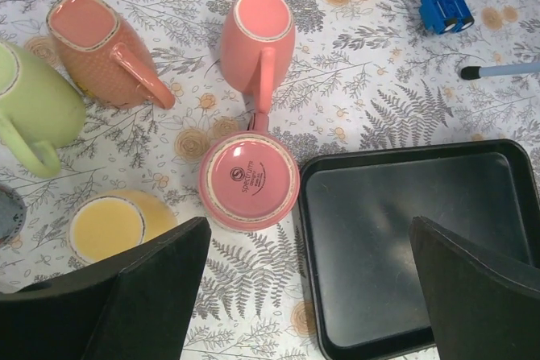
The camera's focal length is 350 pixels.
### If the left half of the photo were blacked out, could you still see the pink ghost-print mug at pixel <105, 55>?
No

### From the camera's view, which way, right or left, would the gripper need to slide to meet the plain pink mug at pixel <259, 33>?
Left

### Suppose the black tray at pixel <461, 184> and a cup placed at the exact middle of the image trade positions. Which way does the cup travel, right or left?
Right

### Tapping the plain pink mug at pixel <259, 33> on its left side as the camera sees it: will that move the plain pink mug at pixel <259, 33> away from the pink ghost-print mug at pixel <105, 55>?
Yes

